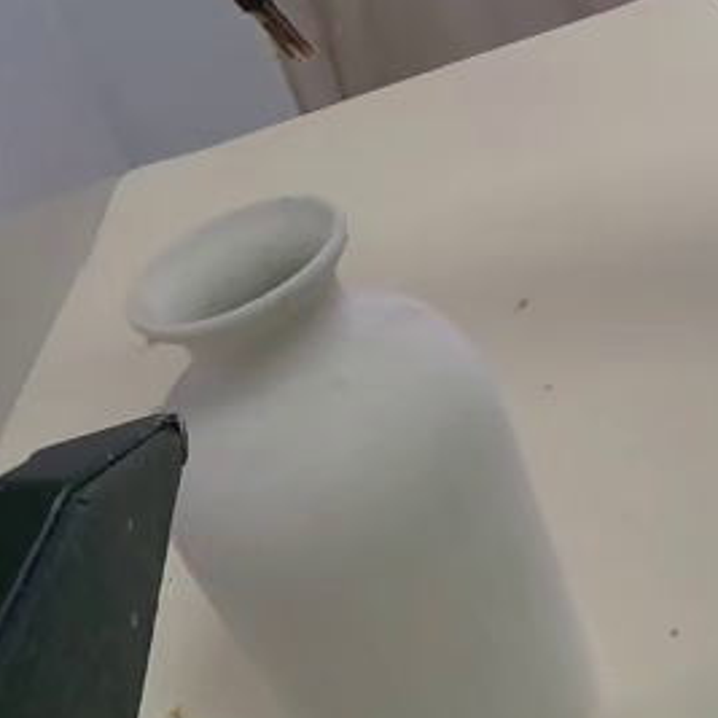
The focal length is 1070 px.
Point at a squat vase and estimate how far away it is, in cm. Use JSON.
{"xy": [372, 552], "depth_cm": 19.9}
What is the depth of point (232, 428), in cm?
19.8
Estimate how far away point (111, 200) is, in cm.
68.0
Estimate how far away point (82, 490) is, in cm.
8.0
